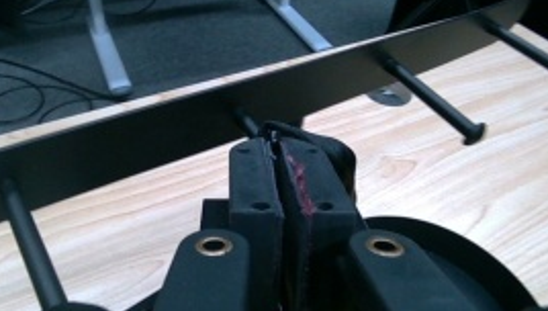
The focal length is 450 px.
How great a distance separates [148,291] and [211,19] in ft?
5.202

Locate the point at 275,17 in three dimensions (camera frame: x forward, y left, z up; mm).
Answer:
(1790, 0, 555)

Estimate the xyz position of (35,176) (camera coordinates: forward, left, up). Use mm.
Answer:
(104, 59, -5)

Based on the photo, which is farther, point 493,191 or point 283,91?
point 493,191

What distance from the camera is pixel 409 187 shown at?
377mm

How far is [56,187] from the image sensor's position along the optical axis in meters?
0.110

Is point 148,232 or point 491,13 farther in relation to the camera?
point 148,232

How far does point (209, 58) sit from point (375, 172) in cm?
126.0

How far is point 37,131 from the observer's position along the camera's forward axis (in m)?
0.366

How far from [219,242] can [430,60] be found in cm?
14.4

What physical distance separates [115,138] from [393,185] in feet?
0.984

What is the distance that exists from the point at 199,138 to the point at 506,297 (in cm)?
26.0

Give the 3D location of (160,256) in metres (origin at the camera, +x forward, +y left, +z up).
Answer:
(0.303, 0.079, -0.071)

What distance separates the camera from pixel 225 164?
370 millimetres

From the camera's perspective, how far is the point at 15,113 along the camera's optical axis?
1.256m

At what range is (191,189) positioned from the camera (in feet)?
1.143

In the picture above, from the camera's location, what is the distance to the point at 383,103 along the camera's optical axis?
0.451 metres

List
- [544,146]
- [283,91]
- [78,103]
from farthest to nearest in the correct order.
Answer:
[78,103] → [544,146] → [283,91]

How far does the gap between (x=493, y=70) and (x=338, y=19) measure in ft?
4.646

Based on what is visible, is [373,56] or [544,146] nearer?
[373,56]

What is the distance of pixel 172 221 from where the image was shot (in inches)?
12.80

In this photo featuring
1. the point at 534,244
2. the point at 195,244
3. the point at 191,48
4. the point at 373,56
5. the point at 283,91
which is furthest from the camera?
the point at 191,48

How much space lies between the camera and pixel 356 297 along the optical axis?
6.9 cm
